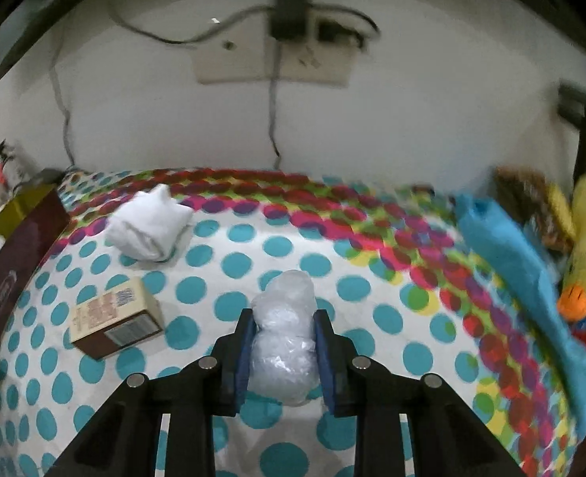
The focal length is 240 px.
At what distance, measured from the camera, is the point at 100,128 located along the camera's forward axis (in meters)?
0.264

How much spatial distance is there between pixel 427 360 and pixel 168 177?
1.100 ft

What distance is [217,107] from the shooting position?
0.251m

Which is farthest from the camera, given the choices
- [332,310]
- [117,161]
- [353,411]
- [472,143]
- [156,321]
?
[117,161]

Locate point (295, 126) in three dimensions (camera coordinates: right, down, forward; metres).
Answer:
(0.004, -0.130, 0.261)

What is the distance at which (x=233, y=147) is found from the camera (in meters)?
0.286

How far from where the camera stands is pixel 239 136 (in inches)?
10.84

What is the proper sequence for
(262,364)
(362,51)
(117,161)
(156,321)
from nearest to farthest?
(262,364) < (156,321) < (362,51) < (117,161)

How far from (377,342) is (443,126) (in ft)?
0.835

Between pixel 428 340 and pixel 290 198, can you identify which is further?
pixel 290 198

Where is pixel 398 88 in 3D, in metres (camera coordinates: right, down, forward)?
(0.117, -0.166, 0.212)

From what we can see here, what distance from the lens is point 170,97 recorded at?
0.789 ft

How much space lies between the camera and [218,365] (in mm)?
75

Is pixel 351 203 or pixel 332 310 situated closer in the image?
pixel 332 310

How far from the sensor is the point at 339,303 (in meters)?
0.158

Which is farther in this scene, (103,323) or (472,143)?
(472,143)

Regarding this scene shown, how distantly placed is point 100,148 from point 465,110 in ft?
1.732

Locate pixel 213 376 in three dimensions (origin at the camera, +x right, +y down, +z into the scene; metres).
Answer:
(-0.027, 0.047, 0.070)

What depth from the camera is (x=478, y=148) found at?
0.761ft

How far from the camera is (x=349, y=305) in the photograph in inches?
6.18

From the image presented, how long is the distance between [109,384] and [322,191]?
0.263 meters

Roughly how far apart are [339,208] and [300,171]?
0.087 meters

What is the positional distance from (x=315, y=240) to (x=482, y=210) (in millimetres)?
209
